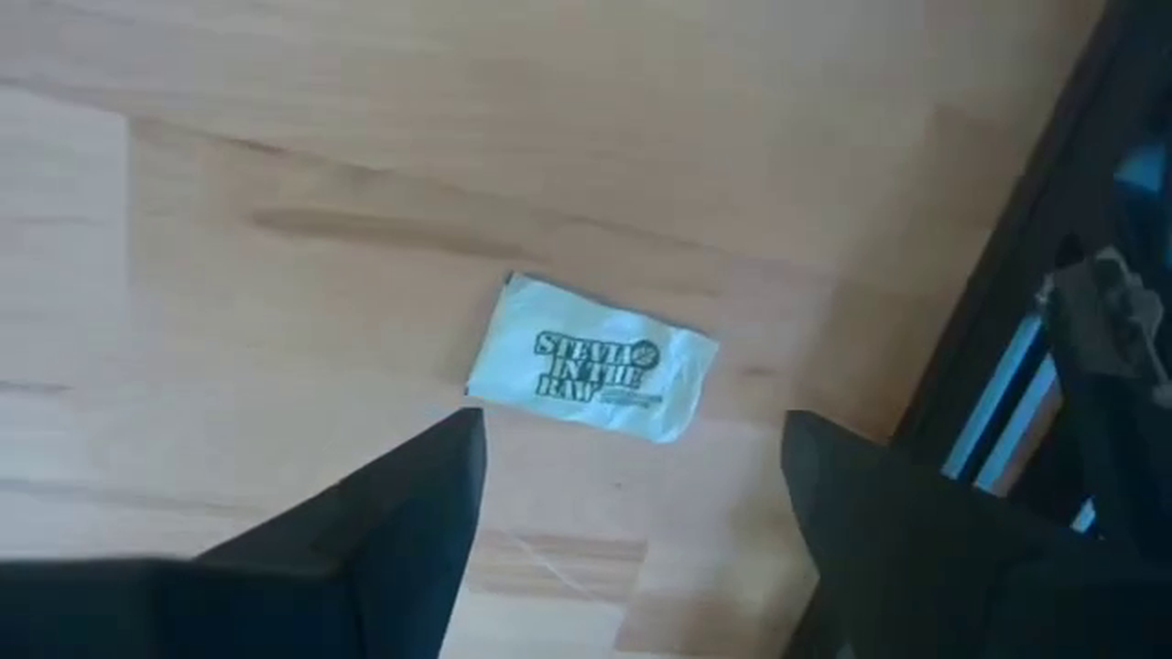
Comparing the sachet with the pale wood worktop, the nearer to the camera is the pale wood worktop.
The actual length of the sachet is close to 5.8 centimeters.
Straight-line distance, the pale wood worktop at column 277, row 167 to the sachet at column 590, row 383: 8.5 centimeters.
